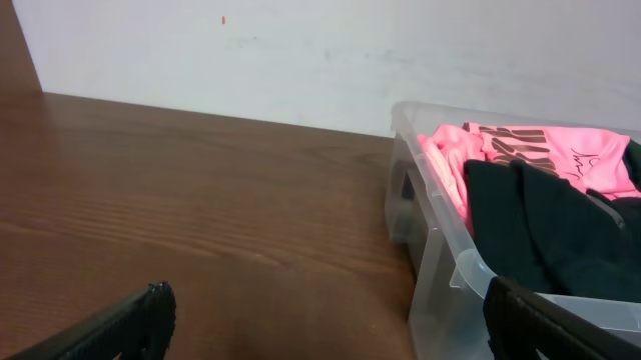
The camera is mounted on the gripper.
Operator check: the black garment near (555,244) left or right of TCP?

right

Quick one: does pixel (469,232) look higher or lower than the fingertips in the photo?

higher

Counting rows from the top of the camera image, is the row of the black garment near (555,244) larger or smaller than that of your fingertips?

smaller

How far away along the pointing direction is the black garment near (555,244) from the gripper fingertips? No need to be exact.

around 0.10 meters

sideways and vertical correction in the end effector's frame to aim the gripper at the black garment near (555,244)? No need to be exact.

0.15 meters right, 0.06 meters down

